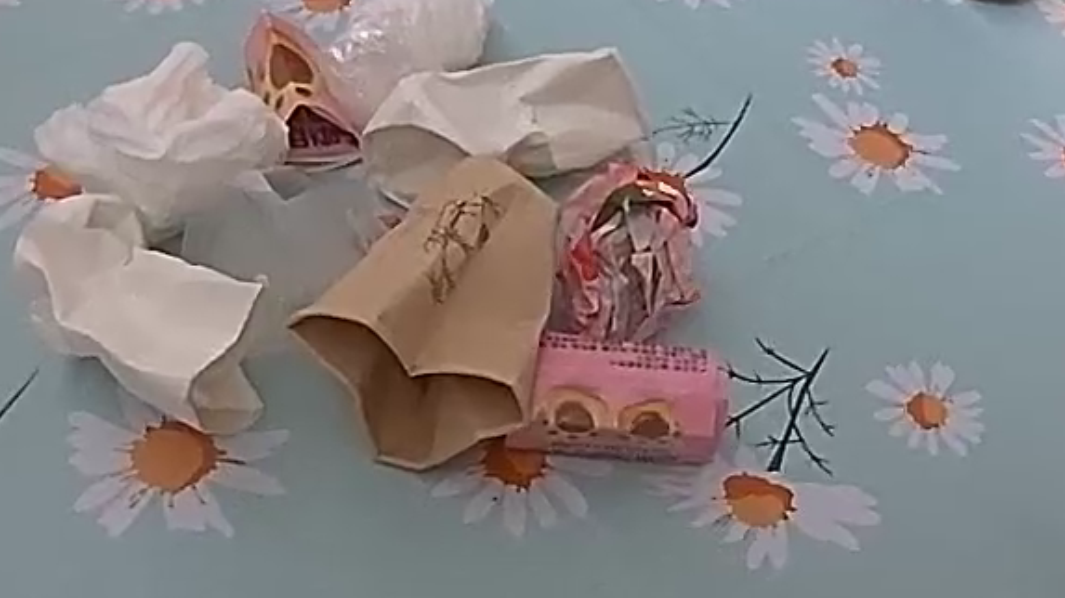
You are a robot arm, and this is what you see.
Question: The arm must reach the brown paper cup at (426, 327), starting from the white tissue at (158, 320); which direction across the image is that, right or left?
Answer: right

Question: A guess about which side of the white tissue the brown paper cup is on turned out correct. Which side was guessed, left or right?
Answer: right

